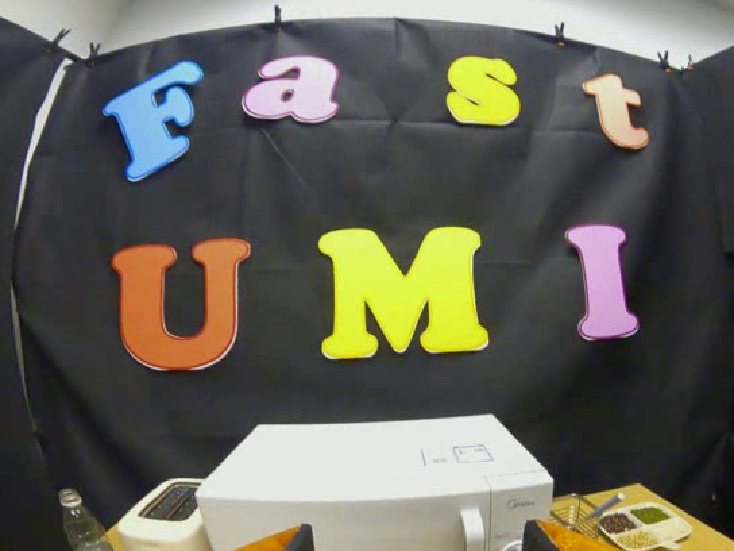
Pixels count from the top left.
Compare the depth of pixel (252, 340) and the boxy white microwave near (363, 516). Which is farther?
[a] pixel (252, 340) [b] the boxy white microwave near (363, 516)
[a]

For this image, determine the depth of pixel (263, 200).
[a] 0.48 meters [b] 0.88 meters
[b]

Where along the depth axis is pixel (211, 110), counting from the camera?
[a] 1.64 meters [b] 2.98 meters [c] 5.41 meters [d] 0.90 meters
[d]

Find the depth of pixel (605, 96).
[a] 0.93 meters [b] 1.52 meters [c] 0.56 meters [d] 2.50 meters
[a]

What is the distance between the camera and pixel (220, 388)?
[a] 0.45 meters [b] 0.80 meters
[b]

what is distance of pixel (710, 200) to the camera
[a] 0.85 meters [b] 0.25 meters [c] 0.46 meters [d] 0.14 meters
[a]

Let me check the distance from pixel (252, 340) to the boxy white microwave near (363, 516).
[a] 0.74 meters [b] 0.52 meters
[b]

